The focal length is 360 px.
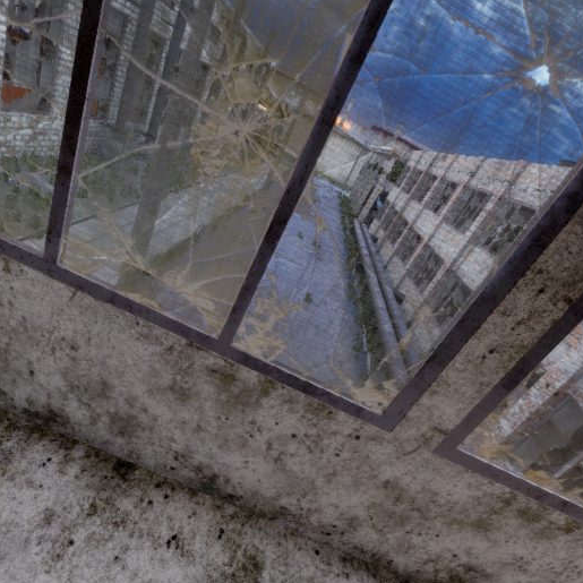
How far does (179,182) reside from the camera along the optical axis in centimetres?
2361

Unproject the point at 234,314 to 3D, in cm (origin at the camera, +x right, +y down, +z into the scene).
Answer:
(-21, 9, 136)

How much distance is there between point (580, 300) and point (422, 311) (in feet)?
55.7

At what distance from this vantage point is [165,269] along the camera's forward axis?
524 inches

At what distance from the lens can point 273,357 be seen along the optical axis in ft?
38.1

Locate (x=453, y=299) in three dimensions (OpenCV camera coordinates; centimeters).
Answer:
(1129, 62, 2543)

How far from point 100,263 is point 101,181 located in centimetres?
721

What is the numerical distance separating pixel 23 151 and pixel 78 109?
19.3 metres

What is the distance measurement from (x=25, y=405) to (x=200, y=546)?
40.8 inches

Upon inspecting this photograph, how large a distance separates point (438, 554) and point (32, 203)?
15254 millimetres

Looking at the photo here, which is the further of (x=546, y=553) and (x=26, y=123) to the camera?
(x=26, y=123)

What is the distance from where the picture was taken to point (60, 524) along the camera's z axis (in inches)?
54.0

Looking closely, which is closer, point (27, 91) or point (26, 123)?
point (26, 123)

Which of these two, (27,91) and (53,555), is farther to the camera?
(27,91)

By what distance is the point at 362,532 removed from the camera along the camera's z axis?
1.73 meters

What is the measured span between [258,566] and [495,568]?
3.91ft

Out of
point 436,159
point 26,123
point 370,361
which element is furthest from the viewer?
point 436,159

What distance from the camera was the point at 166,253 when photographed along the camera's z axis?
14357mm

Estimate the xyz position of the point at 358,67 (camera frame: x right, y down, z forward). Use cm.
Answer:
(18, -61, 104)

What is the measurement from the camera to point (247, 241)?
19831 millimetres

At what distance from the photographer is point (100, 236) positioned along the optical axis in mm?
13280

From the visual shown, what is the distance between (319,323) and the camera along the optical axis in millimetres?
15245

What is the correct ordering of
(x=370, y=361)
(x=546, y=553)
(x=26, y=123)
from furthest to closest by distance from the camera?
1. (x=26, y=123)
2. (x=370, y=361)
3. (x=546, y=553)
